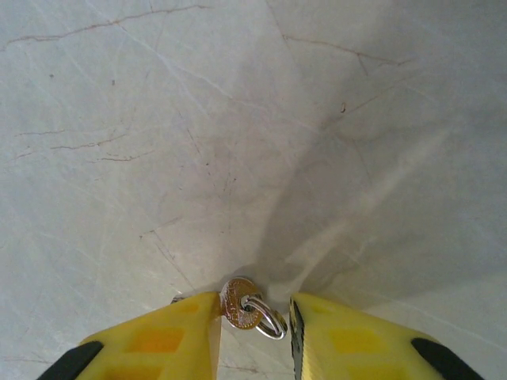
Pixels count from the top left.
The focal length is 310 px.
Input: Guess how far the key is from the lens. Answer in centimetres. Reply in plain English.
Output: The camera is 9 cm from the key.
